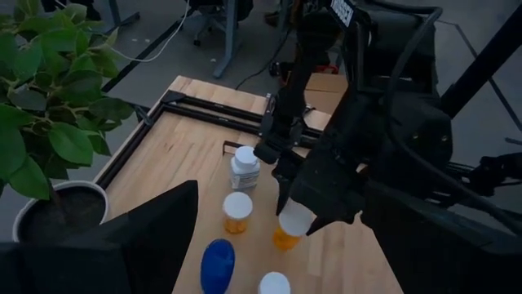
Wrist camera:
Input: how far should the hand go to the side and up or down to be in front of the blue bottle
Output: 6.5 cm to the left, then 18.2 cm down
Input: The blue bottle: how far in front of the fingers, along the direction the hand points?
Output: 15.8 cm
